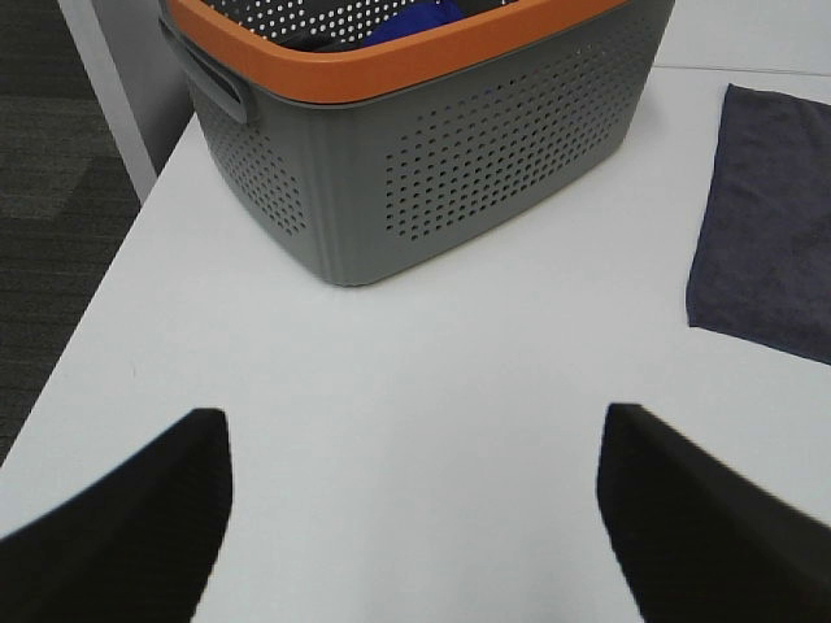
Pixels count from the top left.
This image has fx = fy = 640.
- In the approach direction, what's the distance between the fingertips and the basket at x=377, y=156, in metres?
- 0.283m
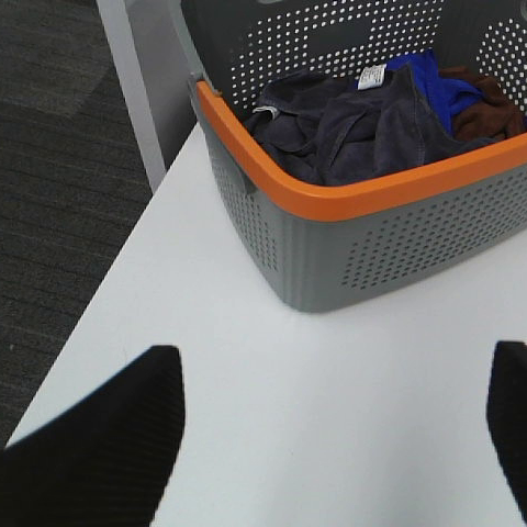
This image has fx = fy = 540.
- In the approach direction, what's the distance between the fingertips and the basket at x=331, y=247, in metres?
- 0.261m
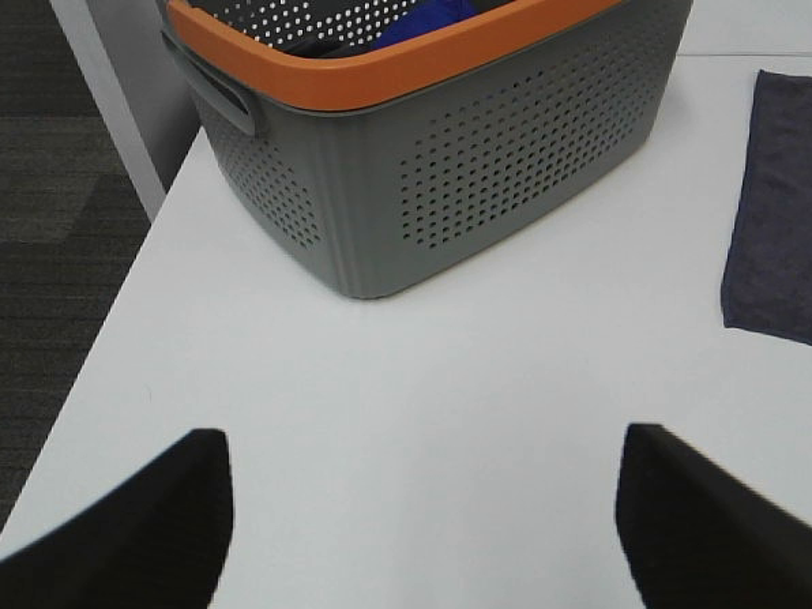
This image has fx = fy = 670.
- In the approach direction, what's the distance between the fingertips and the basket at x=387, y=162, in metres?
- 0.287m
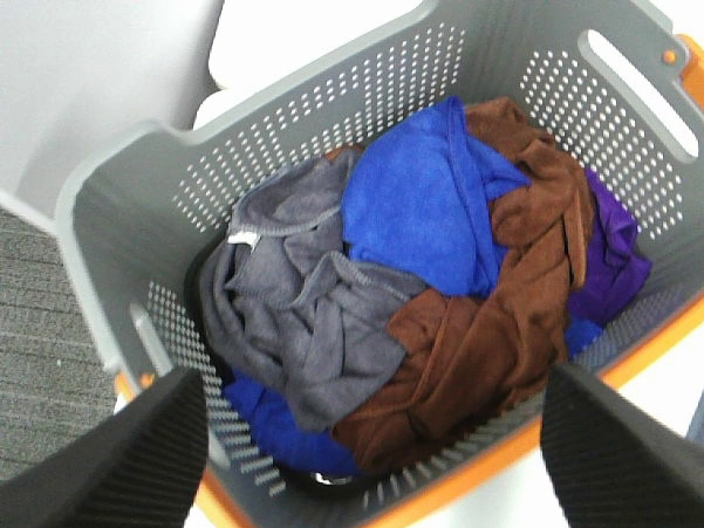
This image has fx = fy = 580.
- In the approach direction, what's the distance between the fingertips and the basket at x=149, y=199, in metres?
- 0.271m
